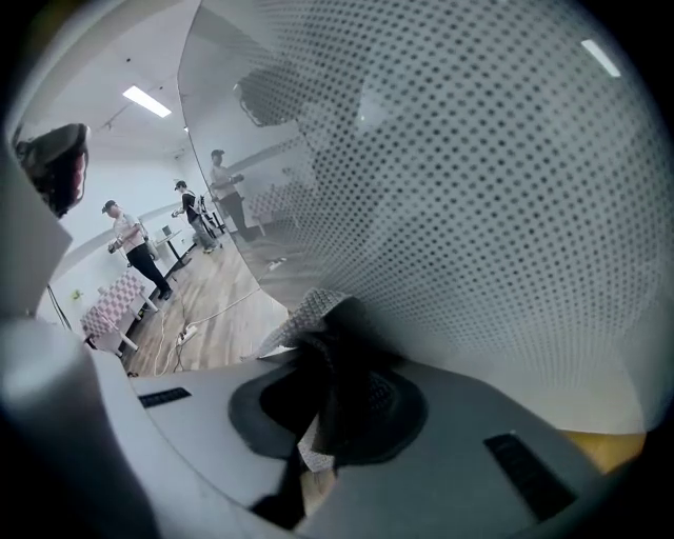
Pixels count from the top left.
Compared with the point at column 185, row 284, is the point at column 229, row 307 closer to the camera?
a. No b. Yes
b
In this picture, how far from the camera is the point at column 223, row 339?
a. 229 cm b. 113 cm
b
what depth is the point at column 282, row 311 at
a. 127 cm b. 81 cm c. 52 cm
a
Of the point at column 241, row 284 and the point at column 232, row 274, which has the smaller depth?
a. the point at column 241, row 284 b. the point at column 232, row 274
a
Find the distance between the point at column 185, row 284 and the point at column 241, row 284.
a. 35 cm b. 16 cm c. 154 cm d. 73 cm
c
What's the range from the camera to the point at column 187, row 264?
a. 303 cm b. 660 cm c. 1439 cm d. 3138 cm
a
